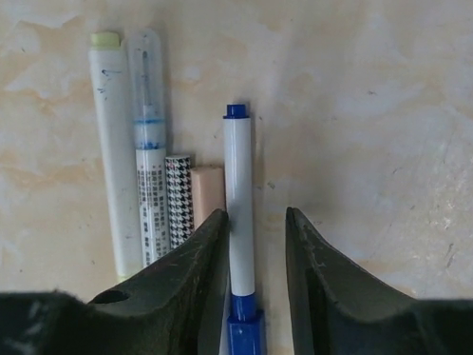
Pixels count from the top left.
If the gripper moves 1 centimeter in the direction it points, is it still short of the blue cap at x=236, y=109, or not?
yes

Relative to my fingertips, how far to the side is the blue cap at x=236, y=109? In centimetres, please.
left 0.7

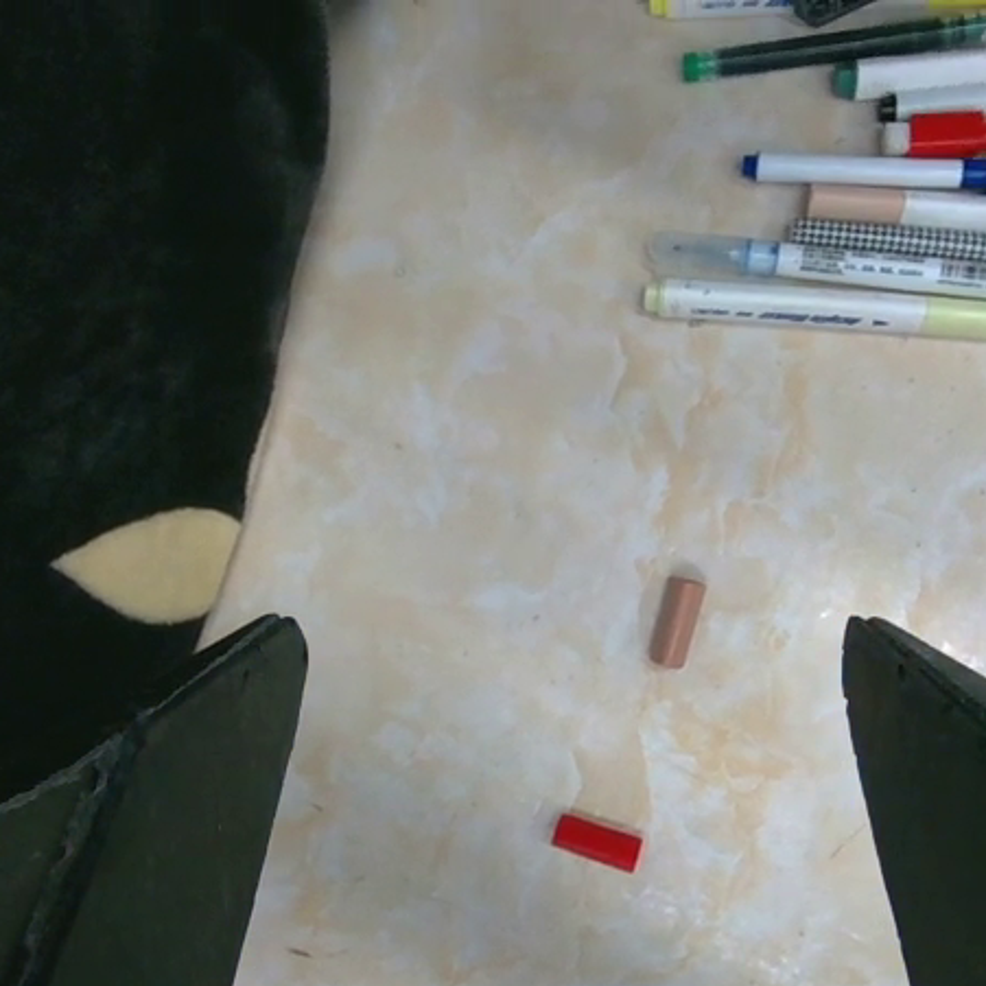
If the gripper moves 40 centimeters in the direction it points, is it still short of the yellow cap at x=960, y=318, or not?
no

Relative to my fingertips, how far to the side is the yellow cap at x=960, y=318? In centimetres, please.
right 12.7

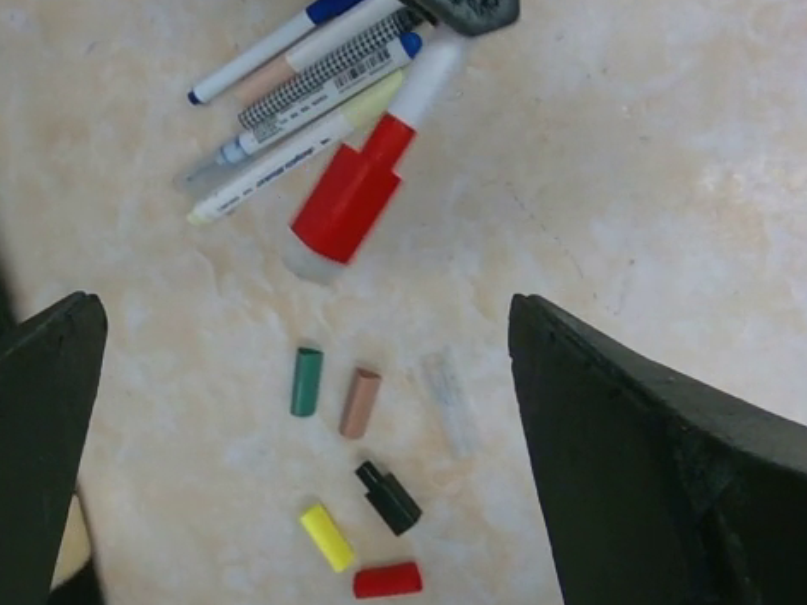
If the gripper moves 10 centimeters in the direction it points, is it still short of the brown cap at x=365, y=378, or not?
no

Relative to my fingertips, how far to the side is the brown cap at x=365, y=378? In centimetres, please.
right 2.7

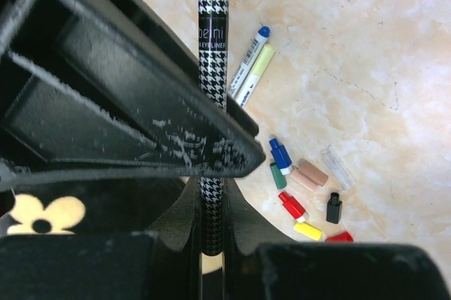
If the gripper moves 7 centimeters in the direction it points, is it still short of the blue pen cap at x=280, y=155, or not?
yes

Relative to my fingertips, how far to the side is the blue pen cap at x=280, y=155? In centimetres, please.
right 7.2

